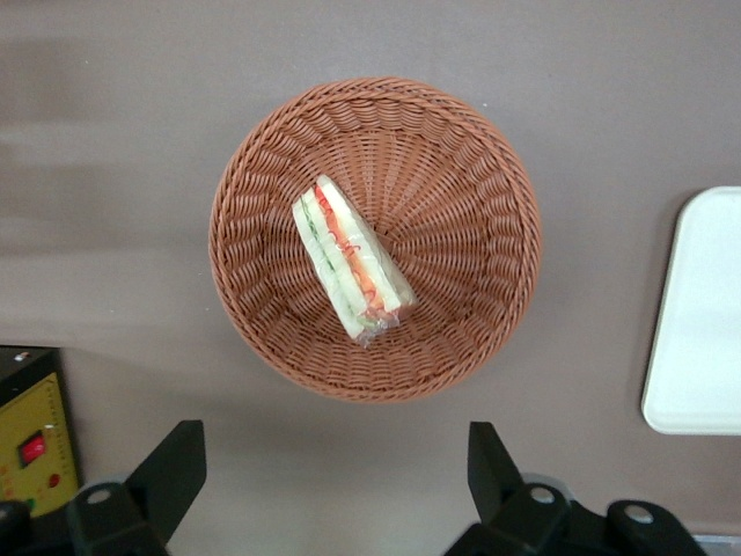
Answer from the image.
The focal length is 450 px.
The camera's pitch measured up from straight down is 16 deg.
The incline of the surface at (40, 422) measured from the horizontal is 90 deg.
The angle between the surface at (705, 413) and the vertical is 87 deg.
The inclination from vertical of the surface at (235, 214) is 29 deg.
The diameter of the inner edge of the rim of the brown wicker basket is 27.3 cm.
